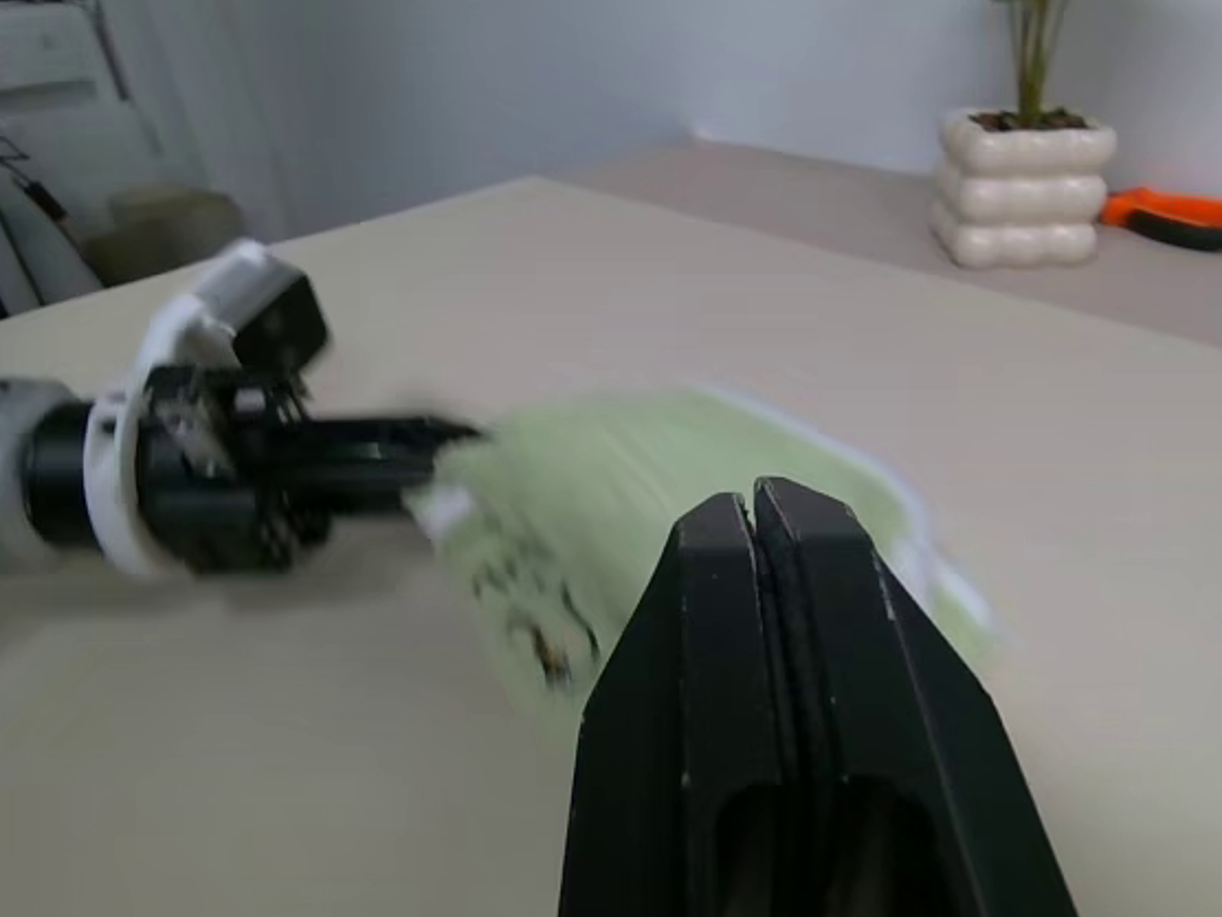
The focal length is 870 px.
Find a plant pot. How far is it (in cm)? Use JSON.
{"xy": [1020, 194], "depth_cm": 50.0}
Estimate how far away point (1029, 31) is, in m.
0.490
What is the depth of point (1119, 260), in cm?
52.1
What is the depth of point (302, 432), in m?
0.256
